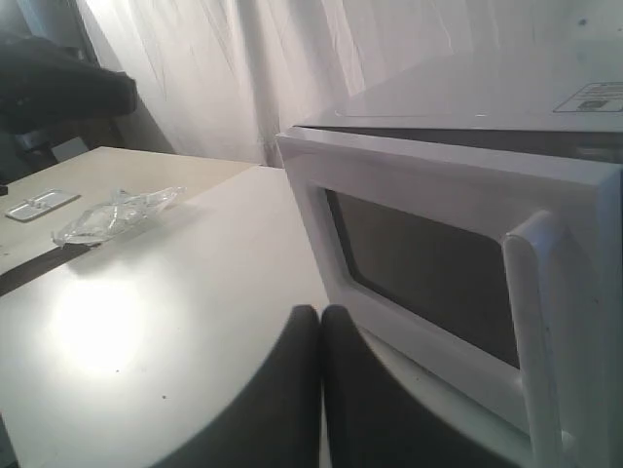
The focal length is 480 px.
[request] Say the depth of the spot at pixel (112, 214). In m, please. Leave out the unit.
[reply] 1.090
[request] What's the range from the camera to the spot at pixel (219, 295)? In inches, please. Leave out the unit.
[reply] 29.0
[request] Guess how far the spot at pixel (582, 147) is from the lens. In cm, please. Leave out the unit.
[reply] 30.5
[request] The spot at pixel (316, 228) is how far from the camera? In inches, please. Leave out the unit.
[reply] 22.1
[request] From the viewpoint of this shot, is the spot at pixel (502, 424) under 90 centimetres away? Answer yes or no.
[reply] yes
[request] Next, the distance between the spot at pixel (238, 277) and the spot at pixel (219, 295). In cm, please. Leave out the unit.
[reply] 4.8
